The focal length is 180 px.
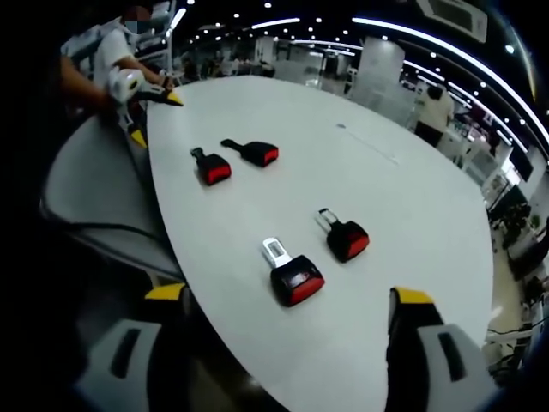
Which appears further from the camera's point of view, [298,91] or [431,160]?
[298,91]

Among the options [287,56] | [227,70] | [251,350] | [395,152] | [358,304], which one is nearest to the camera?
[251,350]

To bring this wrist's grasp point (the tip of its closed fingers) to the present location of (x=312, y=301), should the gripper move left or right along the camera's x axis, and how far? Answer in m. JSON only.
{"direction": "right", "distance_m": 0.035}

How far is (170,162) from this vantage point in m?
0.353

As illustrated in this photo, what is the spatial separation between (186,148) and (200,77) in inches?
177.79

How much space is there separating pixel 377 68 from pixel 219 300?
3.382m

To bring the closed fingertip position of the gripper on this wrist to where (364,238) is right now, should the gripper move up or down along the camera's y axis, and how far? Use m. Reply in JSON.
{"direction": "up", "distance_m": 0.023}

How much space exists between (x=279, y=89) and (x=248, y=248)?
3.626ft

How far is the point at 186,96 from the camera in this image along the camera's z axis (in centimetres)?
83.9

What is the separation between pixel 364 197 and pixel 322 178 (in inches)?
3.61

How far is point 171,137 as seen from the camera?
442 mm

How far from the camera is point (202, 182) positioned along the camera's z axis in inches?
12.39

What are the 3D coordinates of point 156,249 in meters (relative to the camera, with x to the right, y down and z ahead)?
(-0.162, 0.052, 0.194)

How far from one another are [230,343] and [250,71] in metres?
4.631

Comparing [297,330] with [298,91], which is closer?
[297,330]

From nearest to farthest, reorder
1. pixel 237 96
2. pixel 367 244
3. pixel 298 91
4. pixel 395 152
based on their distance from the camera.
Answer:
pixel 367 244 → pixel 395 152 → pixel 237 96 → pixel 298 91

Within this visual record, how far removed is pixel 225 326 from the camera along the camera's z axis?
0.163 metres

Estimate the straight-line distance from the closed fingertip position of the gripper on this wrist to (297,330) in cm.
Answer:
8.5

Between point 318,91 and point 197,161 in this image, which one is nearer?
point 197,161

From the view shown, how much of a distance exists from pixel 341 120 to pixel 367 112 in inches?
14.73

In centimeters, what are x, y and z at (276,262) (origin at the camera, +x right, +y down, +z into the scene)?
(-0.4, 6.6, 22.3)

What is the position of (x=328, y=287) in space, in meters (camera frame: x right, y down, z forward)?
(0.060, 0.096, 0.207)

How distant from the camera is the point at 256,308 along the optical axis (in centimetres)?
18.3

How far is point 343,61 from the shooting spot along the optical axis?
255.5 centimetres

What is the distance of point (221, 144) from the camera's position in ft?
1.359

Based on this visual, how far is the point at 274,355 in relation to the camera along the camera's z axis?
14.7 centimetres

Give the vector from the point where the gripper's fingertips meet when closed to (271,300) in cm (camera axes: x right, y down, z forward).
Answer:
(-1.4, 4.3, 6.5)
